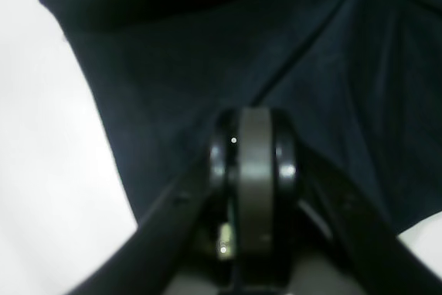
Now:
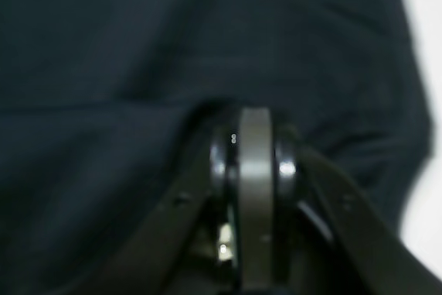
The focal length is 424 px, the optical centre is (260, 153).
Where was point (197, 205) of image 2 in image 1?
on the gripper
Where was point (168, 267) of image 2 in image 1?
on the gripper
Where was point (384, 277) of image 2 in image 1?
on the gripper
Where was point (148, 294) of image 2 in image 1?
on the gripper
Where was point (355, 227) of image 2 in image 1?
on the gripper
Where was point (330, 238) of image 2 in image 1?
on the gripper
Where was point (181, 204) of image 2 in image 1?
on the gripper
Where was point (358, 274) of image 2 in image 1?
on the gripper
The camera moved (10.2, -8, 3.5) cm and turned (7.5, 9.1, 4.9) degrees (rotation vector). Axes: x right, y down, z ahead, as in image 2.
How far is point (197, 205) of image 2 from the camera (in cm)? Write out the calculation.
Same point in image 1: it moves with the camera, so can't triangulate
Estimated depth ≈ 8.3 cm
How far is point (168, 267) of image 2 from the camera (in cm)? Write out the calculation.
Same point in image 1: it moves with the camera, so can't triangulate
Estimated depth ≈ 6.6 cm
